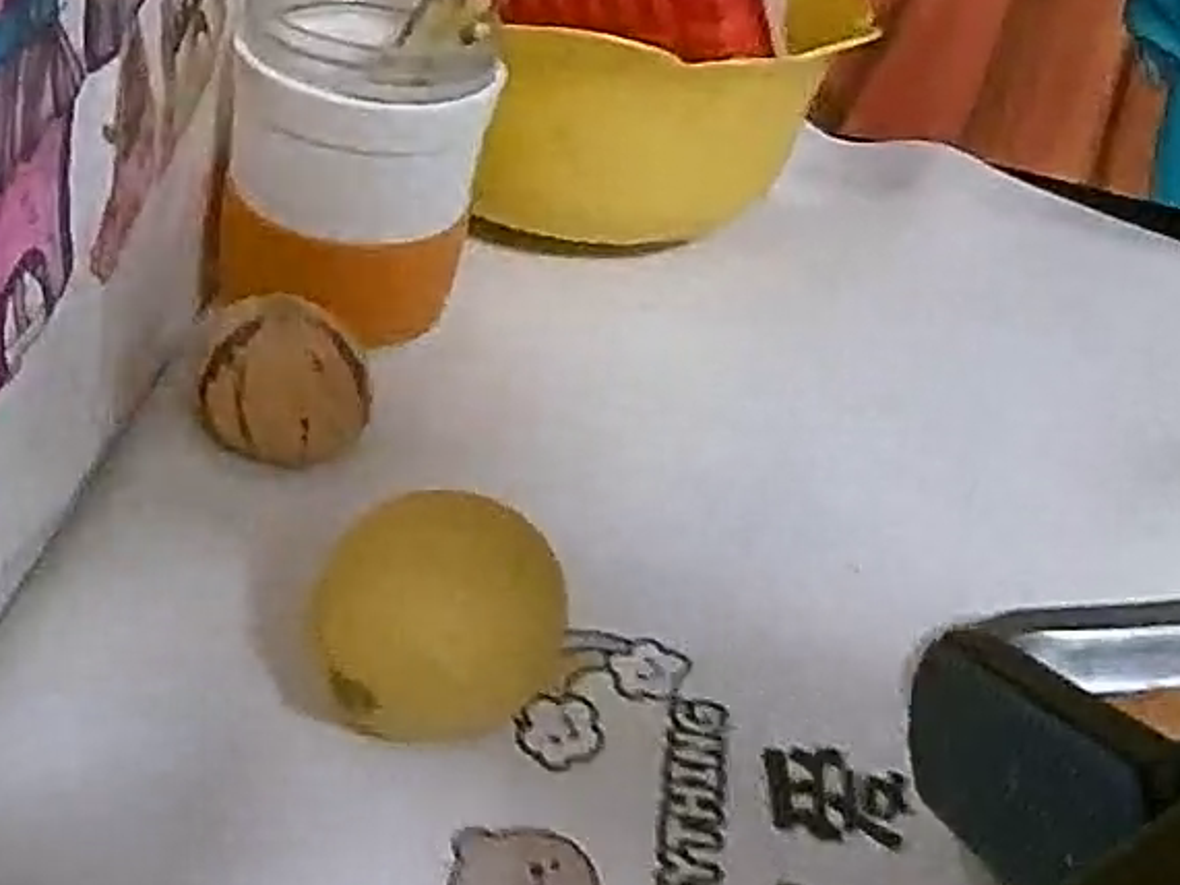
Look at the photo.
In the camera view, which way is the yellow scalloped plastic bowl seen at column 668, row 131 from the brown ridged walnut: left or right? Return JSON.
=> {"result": "right"}
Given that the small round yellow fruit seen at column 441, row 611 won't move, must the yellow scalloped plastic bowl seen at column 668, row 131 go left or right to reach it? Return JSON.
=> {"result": "left"}
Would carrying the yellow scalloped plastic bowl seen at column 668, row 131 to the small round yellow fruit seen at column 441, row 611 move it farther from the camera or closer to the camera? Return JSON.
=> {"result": "closer"}
